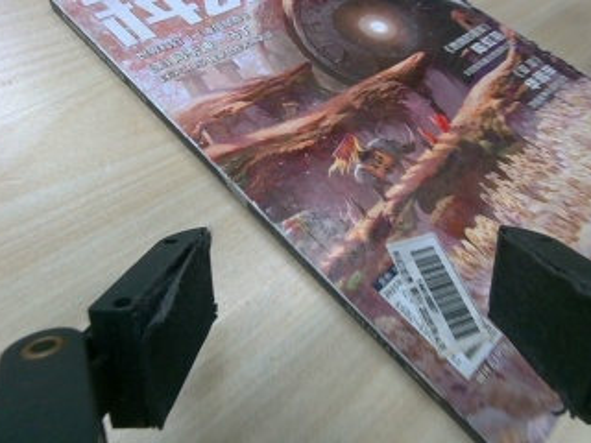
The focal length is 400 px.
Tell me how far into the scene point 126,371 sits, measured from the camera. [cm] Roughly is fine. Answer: 7 centimetres.
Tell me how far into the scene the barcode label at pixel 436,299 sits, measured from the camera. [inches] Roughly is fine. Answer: 5 inches.
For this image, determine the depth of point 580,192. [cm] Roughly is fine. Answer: 16 centimetres.
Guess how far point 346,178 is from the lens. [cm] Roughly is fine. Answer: 15 centimetres.
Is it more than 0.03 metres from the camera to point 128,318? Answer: Yes.
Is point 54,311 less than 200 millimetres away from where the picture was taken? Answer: Yes.
